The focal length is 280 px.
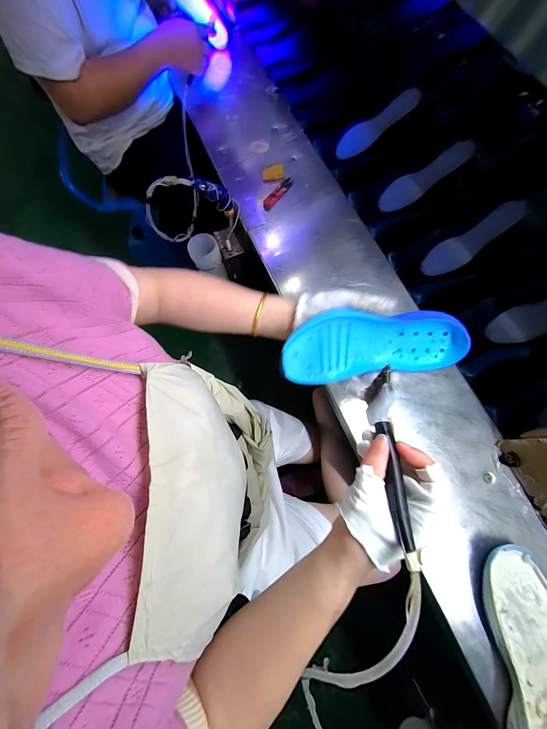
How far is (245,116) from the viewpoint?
0.73 meters

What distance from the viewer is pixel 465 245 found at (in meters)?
0.60

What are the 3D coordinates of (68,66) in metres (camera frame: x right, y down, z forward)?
(-0.431, -0.627, 0.583)

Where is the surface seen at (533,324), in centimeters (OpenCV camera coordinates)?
(52.0, -8.1, 55.5)

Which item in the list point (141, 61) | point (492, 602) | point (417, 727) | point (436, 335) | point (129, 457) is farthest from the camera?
point (141, 61)

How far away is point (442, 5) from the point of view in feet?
2.83

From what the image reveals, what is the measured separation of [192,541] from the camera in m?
0.21

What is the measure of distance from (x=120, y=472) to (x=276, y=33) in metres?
1.33

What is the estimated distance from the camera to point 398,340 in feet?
1.17

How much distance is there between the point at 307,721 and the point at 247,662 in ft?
3.76

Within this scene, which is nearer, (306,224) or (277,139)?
(306,224)

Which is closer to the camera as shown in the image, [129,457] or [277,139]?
[129,457]

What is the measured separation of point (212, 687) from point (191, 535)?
0.15m

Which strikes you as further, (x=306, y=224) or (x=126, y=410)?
(x=306, y=224)

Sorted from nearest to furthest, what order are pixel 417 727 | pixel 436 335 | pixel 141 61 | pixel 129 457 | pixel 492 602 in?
pixel 129 457 < pixel 436 335 < pixel 492 602 < pixel 417 727 < pixel 141 61

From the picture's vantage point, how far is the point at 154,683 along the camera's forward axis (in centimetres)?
17.2

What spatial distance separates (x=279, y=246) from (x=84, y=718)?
2.176 ft

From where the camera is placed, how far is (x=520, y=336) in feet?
1.86

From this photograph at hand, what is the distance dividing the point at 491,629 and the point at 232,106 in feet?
3.92

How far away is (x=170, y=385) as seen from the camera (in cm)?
25.2

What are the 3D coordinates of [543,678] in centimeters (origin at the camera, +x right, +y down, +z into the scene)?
(37.9, 44.0, 38.9)

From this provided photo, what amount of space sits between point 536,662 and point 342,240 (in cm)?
76.3

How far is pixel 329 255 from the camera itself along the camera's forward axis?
61.0 centimetres
